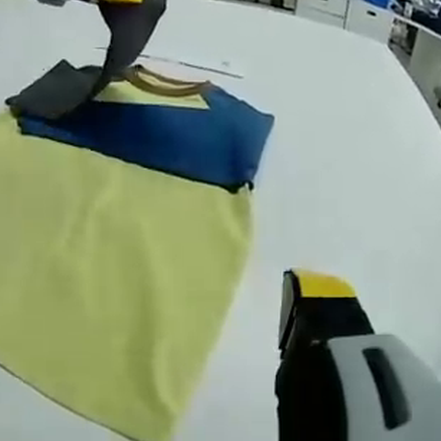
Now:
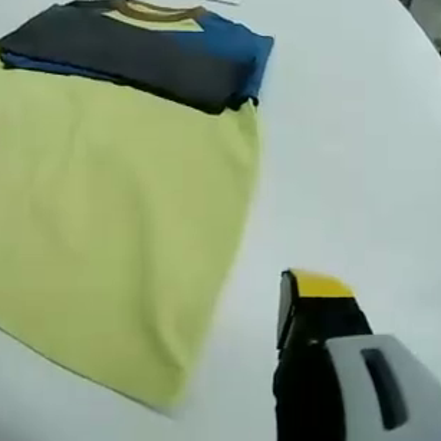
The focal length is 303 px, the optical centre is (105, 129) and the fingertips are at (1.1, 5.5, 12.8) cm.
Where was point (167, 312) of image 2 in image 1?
[161, 366]
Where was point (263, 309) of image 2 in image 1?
[248, 373]
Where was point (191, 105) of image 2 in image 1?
[194, 184]
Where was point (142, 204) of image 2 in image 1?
[145, 278]
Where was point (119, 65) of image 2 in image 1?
[130, 142]
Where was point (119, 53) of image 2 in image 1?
[130, 129]
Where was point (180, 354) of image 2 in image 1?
[173, 402]
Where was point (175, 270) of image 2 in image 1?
[172, 334]
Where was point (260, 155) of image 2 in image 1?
[254, 236]
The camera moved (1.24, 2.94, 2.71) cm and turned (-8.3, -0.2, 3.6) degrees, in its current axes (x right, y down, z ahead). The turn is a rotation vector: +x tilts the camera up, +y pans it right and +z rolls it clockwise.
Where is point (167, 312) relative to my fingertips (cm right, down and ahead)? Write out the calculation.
Match in image 1: (161, 366)
Lens distortion: too large to triangulate
Estimated depth ≈ 14.4 cm
Right of the camera ≈ 3.5 cm
Down from the camera ≈ 10.2 cm
From the fingertips = (right, down, depth) − fingertips = (3.5, 10.2, 14.4) − (1.1, 5.5, 12.8) = (2.4, 4.7, 1.6) cm
Would closing now pinch that exact spot? no
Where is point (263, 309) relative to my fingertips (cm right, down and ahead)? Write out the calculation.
Match in image 1: (248, 373)
Lens distortion: too large to triangulate
Estimated depth ≈ 13.5 cm
Right of the camera ≈ 9.2 cm
Down from the camera ≈ 10.4 cm
From the fingertips = (right, down, depth) − fingertips = (9.2, 10.4, 13.5) − (1.1, 5.5, 12.8) = (8.1, 4.9, 0.7) cm
Would closing now pinch that exact spot? no
